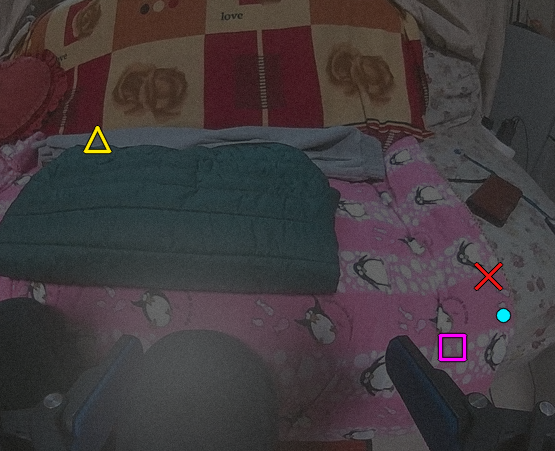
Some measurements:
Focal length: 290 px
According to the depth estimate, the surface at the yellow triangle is fifty-seven centimetres from the camera.
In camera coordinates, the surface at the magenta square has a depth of twenty-nine centimetres.
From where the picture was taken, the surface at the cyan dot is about twenty-nine centimetres away.
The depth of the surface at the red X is thirty-two centimetres.
